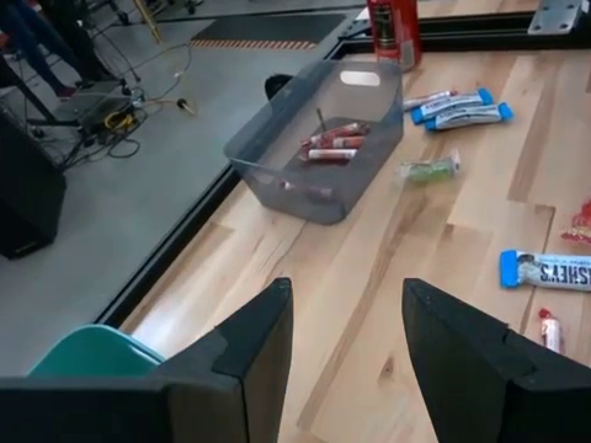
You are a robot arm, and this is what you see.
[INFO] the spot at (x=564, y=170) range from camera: 14.7 inches
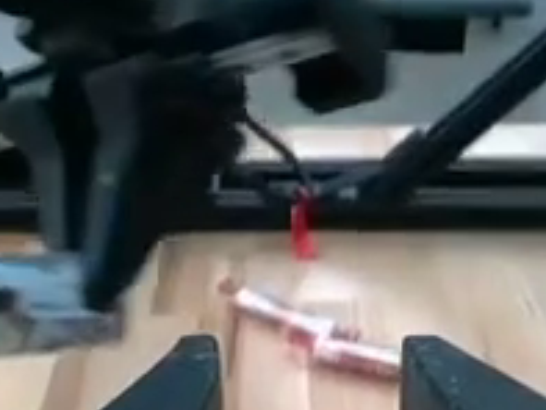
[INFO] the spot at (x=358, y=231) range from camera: 23.3 inches
